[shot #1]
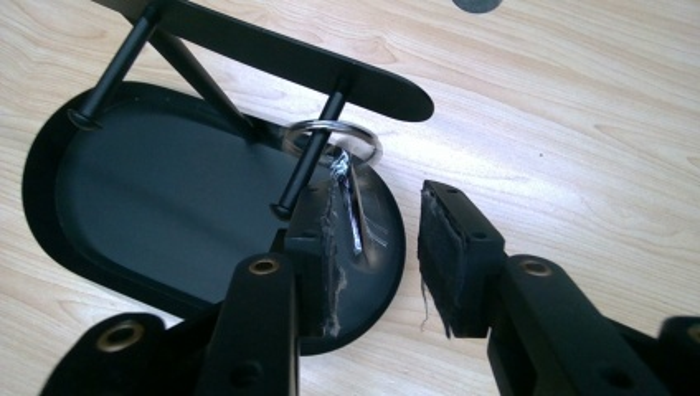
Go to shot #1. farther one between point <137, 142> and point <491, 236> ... point <137, 142>
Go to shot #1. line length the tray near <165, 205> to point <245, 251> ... 8 centimetres
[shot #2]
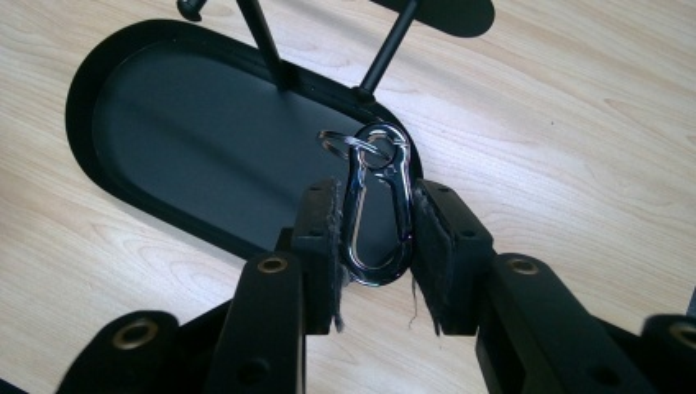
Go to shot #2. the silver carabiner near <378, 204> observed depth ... 30 centimetres
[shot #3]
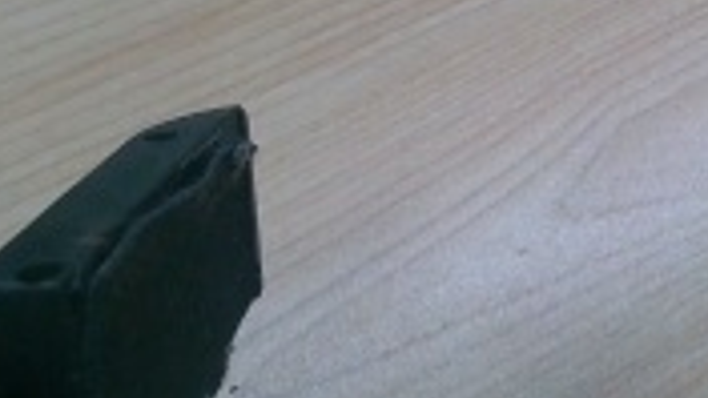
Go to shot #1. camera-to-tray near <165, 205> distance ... 29 centimetres
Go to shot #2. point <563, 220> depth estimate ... 30 centimetres
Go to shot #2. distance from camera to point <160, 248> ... 30 centimetres
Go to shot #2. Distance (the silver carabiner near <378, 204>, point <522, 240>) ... 12 centimetres
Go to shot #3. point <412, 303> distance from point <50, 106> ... 8 centimetres
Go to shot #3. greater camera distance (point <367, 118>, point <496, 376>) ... point <367, 118>
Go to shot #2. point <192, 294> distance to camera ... 29 centimetres
